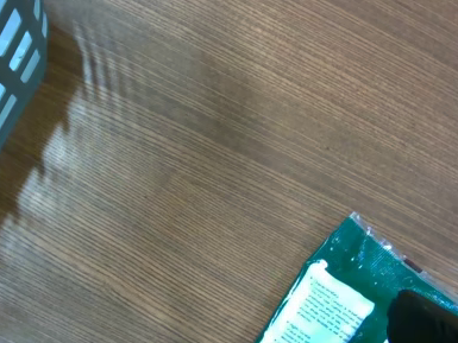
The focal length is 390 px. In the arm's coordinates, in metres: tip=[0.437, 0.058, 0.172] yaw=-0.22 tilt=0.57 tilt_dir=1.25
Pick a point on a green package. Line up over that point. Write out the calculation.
Green package: at (322, 334)
Spot straight below the gripper: (169, 254)
Offset right in the picture ≈ 0.106 m
Offset up in the picture ≈ -0.054 m
Picture right, in the arm's axes = (cos(yaw), sin(yaw)) = (cos(-0.22), sin(-0.22)) = (0.976, -0.218)
Picture up, in the arm's axes = (-sin(yaw), cos(yaw)) = (0.218, 0.976)
Move = offset right × picture right + offset up × picture up = 0.106 × (0.976, -0.218) + (-0.054) × (0.218, 0.976) = (0.092, -0.076) m
New position = tip + move = (0.437, 0.058) + (0.092, -0.076) = (0.529, -0.018) m
Length of the move = √(0.092² + (-0.076)²) = 0.119 m
Lined up to begin with (within 0.02 m)? 0.119 ≥ 0.02, so no
